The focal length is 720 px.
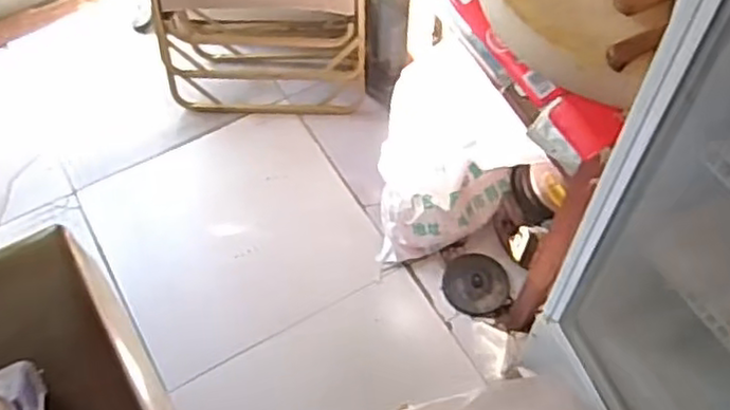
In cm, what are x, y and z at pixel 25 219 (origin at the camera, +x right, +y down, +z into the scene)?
(-82.7, 3.5, 176.2)

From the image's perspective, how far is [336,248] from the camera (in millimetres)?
1726

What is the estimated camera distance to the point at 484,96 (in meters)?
1.38

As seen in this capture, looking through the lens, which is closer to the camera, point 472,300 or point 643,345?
point 643,345

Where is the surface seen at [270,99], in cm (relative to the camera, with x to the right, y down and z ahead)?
(-25.3, -28.1, 192.8)

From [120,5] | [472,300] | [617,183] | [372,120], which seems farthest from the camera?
[120,5]

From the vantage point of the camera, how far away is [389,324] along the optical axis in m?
1.65

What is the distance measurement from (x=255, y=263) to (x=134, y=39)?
753 mm

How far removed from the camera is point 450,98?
1.40 metres

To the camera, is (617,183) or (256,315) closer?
(617,183)

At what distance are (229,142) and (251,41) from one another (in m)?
0.28

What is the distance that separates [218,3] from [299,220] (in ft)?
1.82

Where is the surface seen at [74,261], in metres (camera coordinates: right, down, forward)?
(-0.351, 0.068, 0.873)

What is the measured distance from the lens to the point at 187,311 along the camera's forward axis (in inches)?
66.71

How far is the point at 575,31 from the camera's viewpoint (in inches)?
36.80

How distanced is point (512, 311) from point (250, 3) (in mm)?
955

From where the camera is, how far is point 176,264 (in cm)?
173.2

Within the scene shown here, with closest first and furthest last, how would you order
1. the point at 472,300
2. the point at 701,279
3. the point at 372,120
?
the point at 701,279
the point at 472,300
the point at 372,120

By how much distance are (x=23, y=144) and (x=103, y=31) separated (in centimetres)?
40.9

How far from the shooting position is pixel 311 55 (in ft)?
6.15

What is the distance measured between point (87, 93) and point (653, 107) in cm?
156.4

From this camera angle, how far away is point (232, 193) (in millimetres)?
1825

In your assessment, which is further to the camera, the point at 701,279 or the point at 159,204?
the point at 159,204
